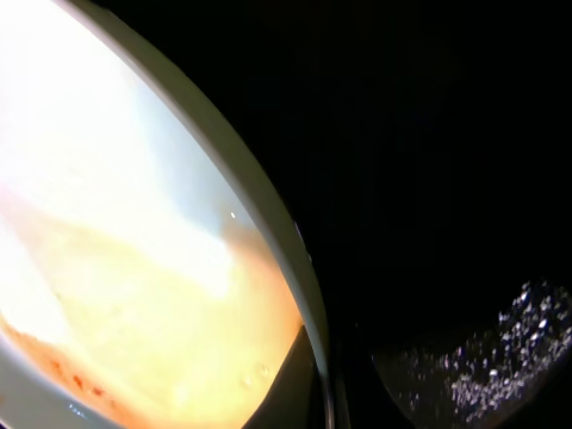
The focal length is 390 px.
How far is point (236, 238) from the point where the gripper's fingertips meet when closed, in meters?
0.034

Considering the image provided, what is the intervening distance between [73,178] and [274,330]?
0.230 ft

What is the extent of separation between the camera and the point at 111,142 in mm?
99

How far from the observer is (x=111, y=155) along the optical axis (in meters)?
0.102

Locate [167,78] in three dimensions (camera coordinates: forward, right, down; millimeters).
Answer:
(85, -25, -29)

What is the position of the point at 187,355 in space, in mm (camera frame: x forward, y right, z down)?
(130, -32, 46)

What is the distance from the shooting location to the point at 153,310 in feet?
0.413

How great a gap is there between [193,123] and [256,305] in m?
0.050

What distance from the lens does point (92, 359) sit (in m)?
0.156

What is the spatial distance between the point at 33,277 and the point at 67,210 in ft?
0.140

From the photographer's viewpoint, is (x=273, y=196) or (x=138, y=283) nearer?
(x=273, y=196)

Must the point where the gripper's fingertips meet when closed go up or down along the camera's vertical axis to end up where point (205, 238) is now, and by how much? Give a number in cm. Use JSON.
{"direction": "up", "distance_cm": 2.8}

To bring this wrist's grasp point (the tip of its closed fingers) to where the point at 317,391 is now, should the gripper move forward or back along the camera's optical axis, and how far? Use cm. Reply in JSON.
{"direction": "back", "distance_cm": 2.6}

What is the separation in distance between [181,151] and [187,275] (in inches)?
1.48

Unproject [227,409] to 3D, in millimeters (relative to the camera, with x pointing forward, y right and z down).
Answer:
(134, -20, 67)

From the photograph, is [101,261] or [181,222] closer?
[181,222]

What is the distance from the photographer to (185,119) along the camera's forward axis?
0.085m

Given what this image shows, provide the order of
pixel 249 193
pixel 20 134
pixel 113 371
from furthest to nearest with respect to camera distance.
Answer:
1. pixel 113 371
2. pixel 20 134
3. pixel 249 193

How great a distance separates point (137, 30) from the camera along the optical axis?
0.085m

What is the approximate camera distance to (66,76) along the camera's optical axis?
0.095m

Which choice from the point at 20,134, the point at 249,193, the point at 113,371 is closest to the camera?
the point at 249,193

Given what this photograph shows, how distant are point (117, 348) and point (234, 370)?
0.050m

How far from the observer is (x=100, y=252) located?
12.3 centimetres

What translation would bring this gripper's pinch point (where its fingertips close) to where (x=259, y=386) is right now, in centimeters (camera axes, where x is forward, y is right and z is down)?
(2.7, -1.5, 1.9)

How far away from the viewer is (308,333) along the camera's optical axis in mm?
84

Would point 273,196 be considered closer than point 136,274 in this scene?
Yes

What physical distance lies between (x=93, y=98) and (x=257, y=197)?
47 mm
